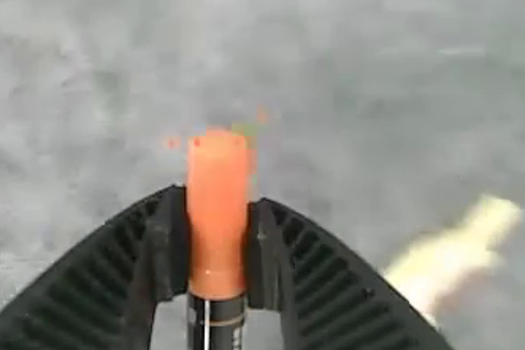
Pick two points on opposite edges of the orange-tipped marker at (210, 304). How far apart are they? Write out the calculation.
Real span ≈ 1.0 cm
Edge pixels: (187, 304), (245, 304)
Span in pixels = 245 − 187 = 58 px
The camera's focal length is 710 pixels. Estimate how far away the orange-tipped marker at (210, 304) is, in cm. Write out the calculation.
Depth = focal length × real span ÷ span in pixels = 710 × 1.0 ÷ 58 = 12.2 cm
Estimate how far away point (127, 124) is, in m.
0.15
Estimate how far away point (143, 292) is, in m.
0.11
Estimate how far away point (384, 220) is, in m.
0.16
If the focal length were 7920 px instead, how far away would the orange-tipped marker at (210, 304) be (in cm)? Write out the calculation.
Depth = focal length × real span ÷ span in pixels = 7920 × 1.0 ÷ 58 = 136.6 cm
